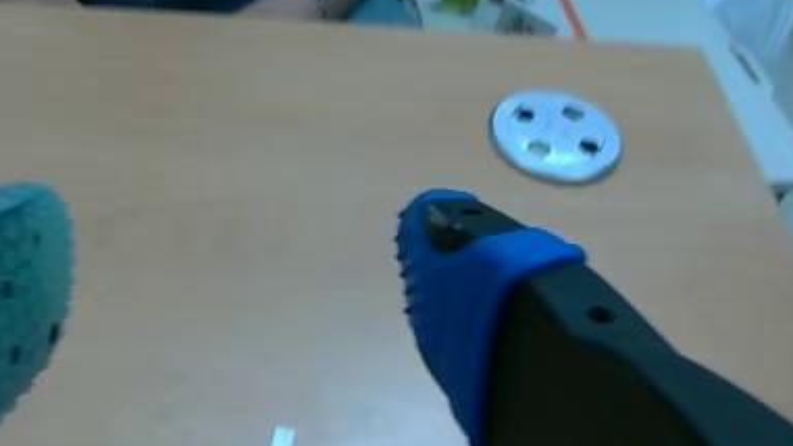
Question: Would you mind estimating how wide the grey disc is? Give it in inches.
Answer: Approximately 2.9 inches.

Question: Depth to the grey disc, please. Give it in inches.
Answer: Approximately 18.3 inches.

